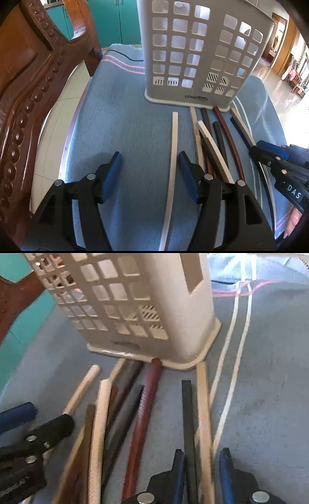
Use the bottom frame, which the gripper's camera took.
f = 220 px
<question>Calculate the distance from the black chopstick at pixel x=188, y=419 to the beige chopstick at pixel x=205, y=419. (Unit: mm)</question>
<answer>The distance is about 12 millimetres.</answer>
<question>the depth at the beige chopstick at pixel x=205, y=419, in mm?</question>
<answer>About 136 millimetres from the camera.</answer>
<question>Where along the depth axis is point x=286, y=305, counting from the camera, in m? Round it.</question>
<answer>Maybe 0.15 metres.</answer>
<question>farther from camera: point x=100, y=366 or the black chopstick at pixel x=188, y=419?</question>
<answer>It would be point x=100, y=366.</answer>
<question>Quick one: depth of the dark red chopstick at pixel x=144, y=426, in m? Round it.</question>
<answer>0.15 metres.</answer>
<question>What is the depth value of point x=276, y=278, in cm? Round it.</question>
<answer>The depth is 17 centimetres.</answer>
